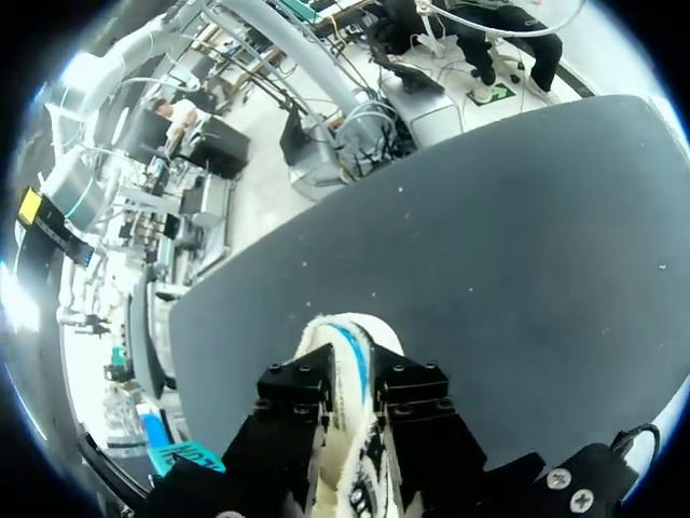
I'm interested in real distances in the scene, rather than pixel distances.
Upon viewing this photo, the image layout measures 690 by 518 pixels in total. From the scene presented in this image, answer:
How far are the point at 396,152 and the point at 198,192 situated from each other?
5.172 ft

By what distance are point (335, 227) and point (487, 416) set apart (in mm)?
231

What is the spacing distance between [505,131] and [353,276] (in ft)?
0.71

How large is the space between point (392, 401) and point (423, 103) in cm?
95.8

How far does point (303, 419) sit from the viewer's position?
6.4 cm

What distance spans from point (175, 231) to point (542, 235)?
2489 millimetres

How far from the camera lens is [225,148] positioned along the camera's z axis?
157.8 cm

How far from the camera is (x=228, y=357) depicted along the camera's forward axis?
0.30 metres

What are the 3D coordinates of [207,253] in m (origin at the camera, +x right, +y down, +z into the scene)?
(-1.262, -0.109, 1.719)

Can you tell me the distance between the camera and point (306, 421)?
6.3 centimetres

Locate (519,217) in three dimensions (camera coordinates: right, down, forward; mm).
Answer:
(138, -39, 147)

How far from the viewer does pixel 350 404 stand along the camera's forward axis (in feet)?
0.39

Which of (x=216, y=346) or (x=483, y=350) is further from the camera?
(x=216, y=346)

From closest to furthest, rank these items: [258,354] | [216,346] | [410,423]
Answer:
1. [410,423]
2. [258,354]
3. [216,346]

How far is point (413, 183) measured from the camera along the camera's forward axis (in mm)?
200

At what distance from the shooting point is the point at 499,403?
0.13 m

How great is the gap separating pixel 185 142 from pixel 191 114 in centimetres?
36.5

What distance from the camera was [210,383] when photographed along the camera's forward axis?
0.32 metres

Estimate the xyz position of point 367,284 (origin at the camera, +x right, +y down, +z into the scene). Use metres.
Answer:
(0.014, 0.017, 0.206)

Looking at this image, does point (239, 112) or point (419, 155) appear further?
point (239, 112)

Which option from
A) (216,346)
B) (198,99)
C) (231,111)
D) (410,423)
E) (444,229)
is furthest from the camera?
(231,111)

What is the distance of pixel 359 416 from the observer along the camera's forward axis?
11.5cm

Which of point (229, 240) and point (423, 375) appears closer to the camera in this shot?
point (423, 375)
